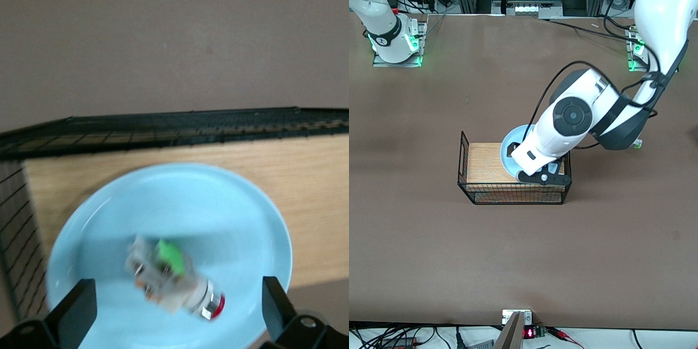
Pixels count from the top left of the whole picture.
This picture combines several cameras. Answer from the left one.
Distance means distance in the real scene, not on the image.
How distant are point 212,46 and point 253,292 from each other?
279 millimetres

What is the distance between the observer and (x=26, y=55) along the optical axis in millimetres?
324

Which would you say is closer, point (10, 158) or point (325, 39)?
point (10, 158)

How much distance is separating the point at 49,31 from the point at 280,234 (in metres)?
0.317

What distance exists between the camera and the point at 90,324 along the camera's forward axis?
146 millimetres

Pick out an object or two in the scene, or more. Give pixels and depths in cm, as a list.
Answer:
- plate [203, 210]: 21.4 cm
- red button [179, 279]: 20.0 cm

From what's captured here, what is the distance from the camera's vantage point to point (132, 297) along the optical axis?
22.7 centimetres

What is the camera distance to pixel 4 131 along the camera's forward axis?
13.48 inches

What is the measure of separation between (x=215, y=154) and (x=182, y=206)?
0.046 m

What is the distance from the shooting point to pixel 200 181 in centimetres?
20.5

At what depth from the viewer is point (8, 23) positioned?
1.034 feet

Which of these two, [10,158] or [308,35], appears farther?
[308,35]

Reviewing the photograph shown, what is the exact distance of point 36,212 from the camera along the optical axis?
0.204m

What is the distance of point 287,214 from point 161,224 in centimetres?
10.4

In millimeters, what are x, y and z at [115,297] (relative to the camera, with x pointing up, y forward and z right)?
(-97, 224, -46)

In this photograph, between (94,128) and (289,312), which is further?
(94,128)

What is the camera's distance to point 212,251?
0.739 ft

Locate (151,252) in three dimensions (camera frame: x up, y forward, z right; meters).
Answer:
(-0.058, 0.212, -0.017)
